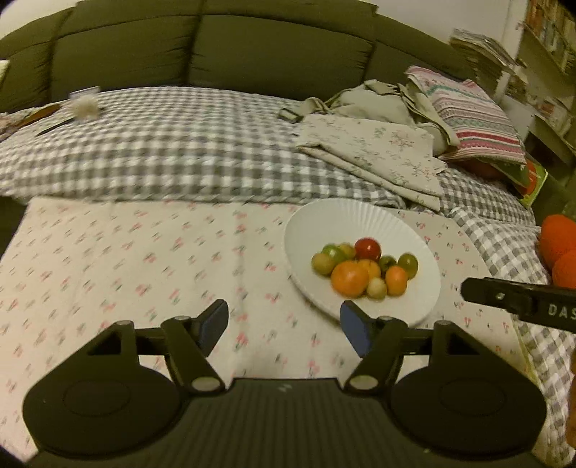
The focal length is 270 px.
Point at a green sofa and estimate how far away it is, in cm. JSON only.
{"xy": [216, 47], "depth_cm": 65.9}
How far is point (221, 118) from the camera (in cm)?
48.7
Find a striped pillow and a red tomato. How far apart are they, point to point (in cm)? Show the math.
Striped pillow: at (472, 115), depth ≈ 51.4 cm
Red tomato: at (367, 247), depth ≈ 33.1 cm
Gap across the image ≈ 50.8 cm
Depth gap = 51.4 - 33.1 = 18.3 cm
Straight-line distance = √(gap across the image² + depth gap²) = √(50.8² + 18.3²) = 54.0 cm
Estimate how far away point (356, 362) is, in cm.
25.1
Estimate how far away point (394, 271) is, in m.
0.29
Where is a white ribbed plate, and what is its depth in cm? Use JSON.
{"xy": [364, 220], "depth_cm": 38.0}
